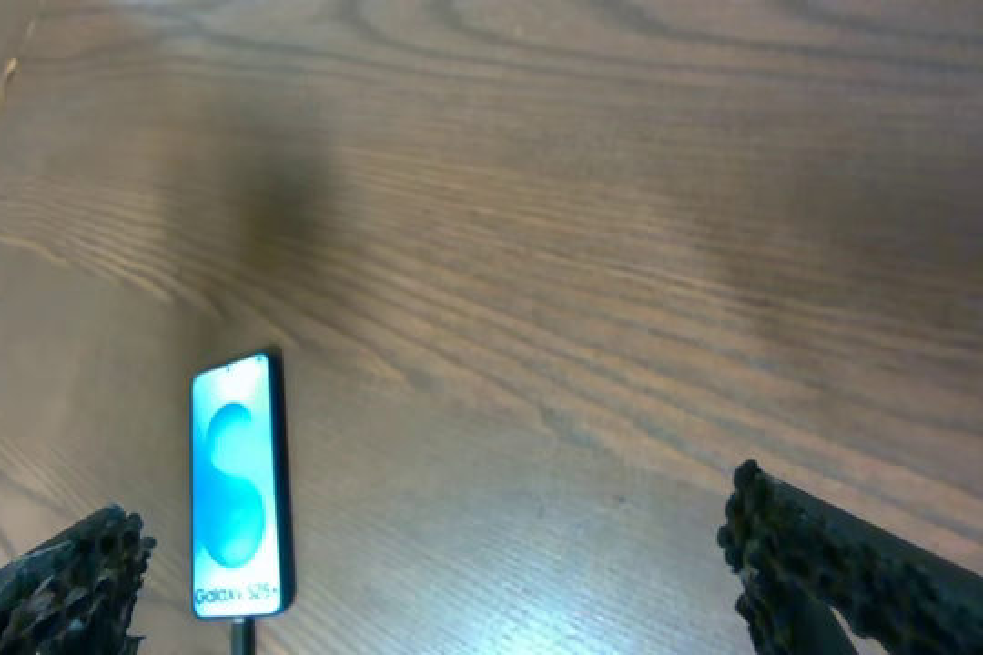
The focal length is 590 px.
(1) Range to the phone? Tell me briefly.
Solution: About 35.6 centimeters.
(2) The phone — real length? Answer in a sentence.
Solution: I'd put the phone at 15.5 centimeters.
